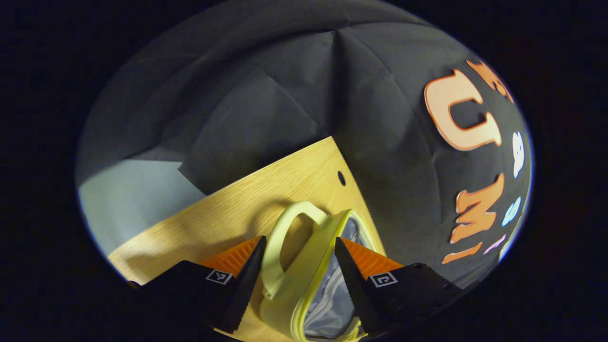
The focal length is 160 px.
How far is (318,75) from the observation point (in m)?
0.485

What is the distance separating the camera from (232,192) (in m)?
0.161

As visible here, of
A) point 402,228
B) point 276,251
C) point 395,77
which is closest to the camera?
point 276,251

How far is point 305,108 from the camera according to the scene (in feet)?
1.893

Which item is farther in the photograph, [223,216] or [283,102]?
[283,102]

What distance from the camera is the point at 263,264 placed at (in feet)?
0.358

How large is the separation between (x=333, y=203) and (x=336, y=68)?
57.0 centimetres

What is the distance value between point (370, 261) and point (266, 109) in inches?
24.85

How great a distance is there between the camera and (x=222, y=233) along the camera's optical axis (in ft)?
0.428

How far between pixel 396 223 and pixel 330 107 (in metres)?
0.708

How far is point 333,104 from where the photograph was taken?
0.552 m

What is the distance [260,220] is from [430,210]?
72.8cm

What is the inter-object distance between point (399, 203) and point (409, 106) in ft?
1.547

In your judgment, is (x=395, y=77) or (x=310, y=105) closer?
(x=395, y=77)

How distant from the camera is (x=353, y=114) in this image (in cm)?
53.1

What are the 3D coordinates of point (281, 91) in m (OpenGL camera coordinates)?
(-0.091, 0.383, -0.536)

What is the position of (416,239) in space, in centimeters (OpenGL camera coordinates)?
(62.5, -41.0, -59.5)

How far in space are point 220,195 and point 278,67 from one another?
61.5 cm

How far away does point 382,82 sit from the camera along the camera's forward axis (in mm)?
404

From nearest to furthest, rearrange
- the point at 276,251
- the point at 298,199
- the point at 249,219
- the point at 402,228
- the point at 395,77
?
the point at 276,251
the point at 249,219
the point at 298,199
the point at 395,77
the point at 402,228

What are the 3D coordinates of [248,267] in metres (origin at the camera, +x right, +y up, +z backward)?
(-0.038, -0.073, -0.081)

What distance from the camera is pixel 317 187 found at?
1.175 ft
